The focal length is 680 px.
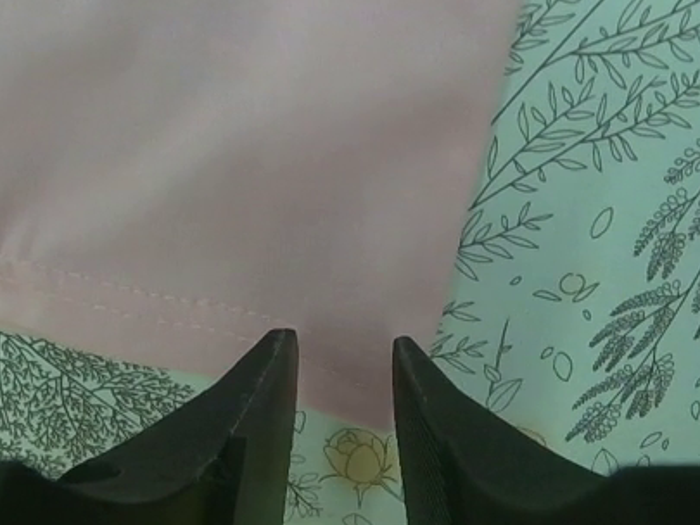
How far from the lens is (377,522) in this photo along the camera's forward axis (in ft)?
0.640

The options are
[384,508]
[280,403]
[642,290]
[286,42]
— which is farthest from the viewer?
[384,508]

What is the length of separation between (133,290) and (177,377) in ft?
0.085

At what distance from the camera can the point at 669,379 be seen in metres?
0.177

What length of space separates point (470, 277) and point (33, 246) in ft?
0.342

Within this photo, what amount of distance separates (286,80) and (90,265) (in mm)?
64

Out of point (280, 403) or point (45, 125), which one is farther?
point (45, 125)

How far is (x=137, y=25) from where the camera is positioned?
14.0 centimetres

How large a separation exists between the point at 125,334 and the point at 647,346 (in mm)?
132

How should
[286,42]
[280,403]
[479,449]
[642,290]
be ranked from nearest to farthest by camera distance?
[479,449] < [280,403] < [286,42] < [642,290]

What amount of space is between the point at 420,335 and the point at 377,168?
45 mm

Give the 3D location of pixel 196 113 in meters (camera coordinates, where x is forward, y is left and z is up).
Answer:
(0.147, 0.033, 0.032)

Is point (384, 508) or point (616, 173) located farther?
point (384, 508)

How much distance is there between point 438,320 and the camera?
0.169 metres

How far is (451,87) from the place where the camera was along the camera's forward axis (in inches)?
5.75

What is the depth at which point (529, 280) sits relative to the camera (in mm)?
165

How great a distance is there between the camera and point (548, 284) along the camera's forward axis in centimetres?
16.6

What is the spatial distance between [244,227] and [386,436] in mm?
69

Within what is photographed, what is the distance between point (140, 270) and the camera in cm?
16.2

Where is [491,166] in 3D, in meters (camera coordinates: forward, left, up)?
(0.153, -0.032, 0.022)

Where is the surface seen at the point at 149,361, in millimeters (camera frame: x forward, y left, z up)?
(172, 51, -25)

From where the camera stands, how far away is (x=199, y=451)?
0.081 m

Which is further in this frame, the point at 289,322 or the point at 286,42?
the point at 289,322
